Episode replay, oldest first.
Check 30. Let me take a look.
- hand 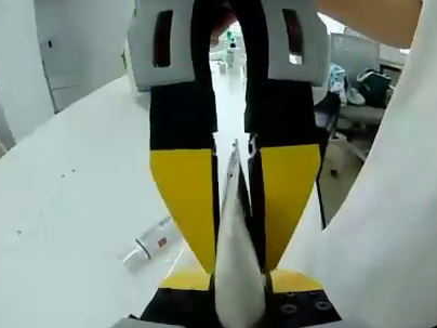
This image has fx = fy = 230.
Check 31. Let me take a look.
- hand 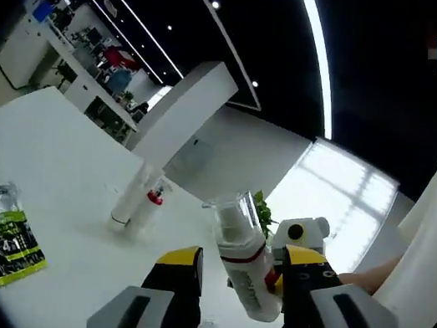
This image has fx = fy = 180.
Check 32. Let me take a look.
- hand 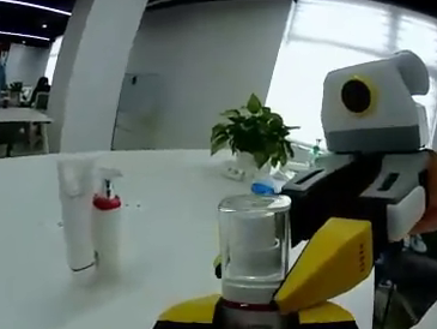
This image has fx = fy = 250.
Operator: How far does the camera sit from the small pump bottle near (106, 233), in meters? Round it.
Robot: The z-distance from the camera to the small pump bottle near (106, 233) is 0.33 m.
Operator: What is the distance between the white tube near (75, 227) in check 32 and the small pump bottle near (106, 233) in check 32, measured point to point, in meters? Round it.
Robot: From the white tube near (75, 227) in check 32 to the small pump bottle near (106, 233) in check 32 it is 0.05 m.
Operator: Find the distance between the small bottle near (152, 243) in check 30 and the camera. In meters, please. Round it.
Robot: The small bottle near (152, 243) in check 30 lies at roughly 0.31 m from the camera.
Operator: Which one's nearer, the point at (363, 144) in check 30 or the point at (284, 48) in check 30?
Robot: Between the point at (284, 48) in check 30 and the point at (363, 144) in check 30, the nearer to the camera turns out to be the point at (284, 48) in check 30.
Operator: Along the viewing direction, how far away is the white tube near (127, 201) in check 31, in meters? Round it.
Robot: Looking through the camera, the white tube near (127, 201) in check 31 is about 0.33 m away.
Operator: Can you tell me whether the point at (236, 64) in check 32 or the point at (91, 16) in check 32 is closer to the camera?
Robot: Comparing how far the point at (236, 64) in check 32 and the point at (91, 16) in check 32 are from the camera, the nearer is the point at (91, 16) in check 32.
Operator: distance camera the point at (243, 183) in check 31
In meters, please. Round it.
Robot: The z-distance from the camera to the point at (243, 183) in check 31 is 2.85 m.
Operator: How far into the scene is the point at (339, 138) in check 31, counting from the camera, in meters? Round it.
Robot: The point at (339, 138) in check 31 has a depth from the camera of 2.38 m.
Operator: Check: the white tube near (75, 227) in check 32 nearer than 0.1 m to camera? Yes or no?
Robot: no
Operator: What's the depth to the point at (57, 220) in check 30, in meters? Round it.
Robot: The point at (57, 220) in check 30 sits 0.38 m from the camera.
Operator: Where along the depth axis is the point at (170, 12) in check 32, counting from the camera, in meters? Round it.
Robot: Seen from the camera, the point at (170, 12) in check 32 lies at a depth of 3.11 m.
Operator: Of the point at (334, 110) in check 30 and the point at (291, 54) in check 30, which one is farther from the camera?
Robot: In terms of distance to the camera, between the point at (291, 54) in check 30 and the point at (334, 110) in check 30 the larger belongs to the point at (334, 110) in check 30.
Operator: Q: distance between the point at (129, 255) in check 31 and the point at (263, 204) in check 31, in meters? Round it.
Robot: Measured in 3D, the distance from the point at (129, 255) in check 31 to the point at (263, 204) in check 31 is 1.03 m.
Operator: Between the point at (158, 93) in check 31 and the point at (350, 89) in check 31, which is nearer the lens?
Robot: Weighing the point at (350, 89) in check 31 against the point at (158, 93) in check 31 for camera distance, the nearer is the point at (350, 89) in check 31.
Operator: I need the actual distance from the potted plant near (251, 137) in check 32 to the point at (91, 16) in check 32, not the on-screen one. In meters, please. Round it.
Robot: The Euclidean distance from the potted plant near (251, 137) in check 32 to the point at (91, 16) in check 32 measures 2.23 m.
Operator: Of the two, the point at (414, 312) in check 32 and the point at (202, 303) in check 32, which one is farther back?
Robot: Of the pair the point at (414, 312) in check 32 and the point at (202, 303) in check 32, the one farther out is the point at (414, 312) in check 32.
